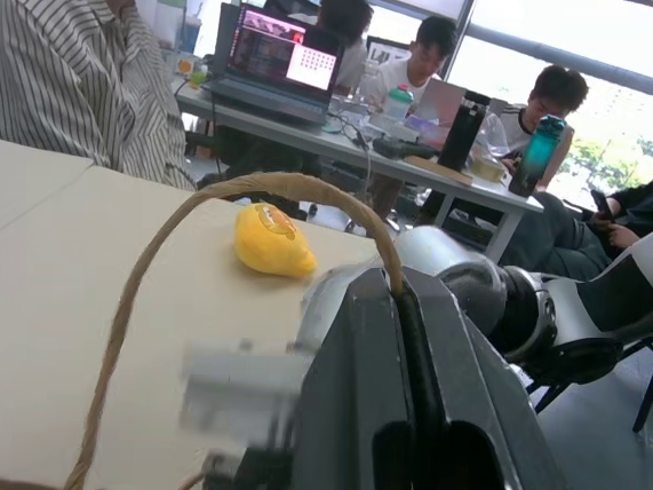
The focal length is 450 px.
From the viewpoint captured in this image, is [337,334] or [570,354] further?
[570,354]

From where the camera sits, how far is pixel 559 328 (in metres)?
0.305

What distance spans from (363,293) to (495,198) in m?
1.208

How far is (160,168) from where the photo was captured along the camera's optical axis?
1.105 metres

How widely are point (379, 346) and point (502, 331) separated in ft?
0.837

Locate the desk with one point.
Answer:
(42, 269)

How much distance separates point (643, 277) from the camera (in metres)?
0.298

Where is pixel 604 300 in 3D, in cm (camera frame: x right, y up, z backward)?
(19.8, -4.0, -31.2)

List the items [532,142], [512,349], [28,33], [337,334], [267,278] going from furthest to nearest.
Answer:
[532,142], [28,33], [267,278], [512,349], [337,334]

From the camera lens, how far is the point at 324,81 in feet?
4.617

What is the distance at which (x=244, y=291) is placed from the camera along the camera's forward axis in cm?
48.8

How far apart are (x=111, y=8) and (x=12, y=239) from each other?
662 mm

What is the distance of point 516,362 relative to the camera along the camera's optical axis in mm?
306

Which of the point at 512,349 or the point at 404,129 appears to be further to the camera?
the point at 404,129

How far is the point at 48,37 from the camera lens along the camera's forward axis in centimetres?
77.8

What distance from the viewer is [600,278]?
0.325 m

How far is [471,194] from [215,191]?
1155 mm

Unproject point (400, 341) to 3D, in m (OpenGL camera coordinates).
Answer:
(0.011, -0.015, -0.069)
